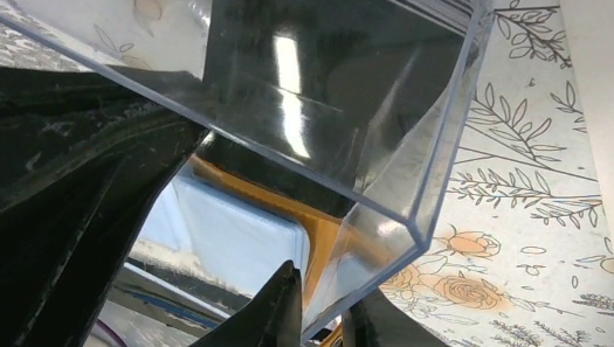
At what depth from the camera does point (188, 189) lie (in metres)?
0.20

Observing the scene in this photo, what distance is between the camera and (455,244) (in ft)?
0.61

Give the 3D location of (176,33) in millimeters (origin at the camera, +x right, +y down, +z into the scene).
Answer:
(-40, -42, 157)

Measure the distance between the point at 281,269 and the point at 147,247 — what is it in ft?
0.73

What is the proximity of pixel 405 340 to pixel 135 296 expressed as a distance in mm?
404

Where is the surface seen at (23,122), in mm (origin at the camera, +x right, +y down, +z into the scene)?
(-49, -9, 89)

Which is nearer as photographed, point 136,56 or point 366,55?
point 366,55

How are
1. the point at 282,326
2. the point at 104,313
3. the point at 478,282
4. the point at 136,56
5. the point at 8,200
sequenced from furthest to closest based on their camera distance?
the point at 104,313 > the point at 478,282 > the point at 136,56 > the point at 282,326 > the point at 8,200

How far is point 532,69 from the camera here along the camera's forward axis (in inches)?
4.63

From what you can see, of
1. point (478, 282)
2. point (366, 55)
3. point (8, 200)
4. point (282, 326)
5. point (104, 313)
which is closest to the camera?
point (8, 200)

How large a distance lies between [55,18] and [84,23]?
1.3 cm

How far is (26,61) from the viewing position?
0.21 m

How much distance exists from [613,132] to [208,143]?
13.6 centimetres

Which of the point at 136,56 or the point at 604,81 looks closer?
the point at 604,81

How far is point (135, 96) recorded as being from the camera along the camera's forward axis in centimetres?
11.6

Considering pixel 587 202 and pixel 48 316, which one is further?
pixel 587 202

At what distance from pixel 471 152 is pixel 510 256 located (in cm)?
5.5

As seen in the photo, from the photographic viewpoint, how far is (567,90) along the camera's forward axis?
117mm

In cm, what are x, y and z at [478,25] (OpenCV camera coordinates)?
(3.7, -3.2, 10.9)

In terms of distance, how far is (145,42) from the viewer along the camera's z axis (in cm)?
16.8

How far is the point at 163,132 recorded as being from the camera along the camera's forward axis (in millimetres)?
115

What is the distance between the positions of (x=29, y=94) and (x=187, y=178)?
0.364 ft

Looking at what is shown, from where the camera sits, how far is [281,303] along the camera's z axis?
0.348ft
